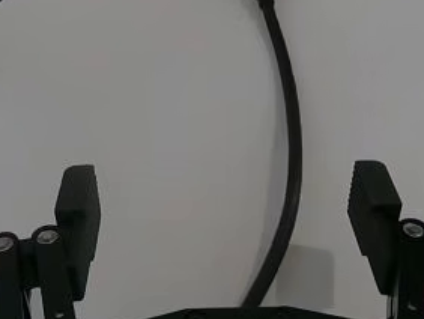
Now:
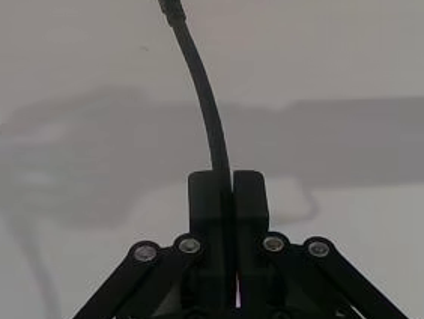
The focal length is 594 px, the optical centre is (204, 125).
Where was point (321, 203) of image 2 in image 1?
out of view
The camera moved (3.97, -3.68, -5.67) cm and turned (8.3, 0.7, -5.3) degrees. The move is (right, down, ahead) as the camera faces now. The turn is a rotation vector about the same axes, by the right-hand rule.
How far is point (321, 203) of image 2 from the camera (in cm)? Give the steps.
In image 1: out of view, so can't triangulate
Estimated depth ≈ 29.2 cm
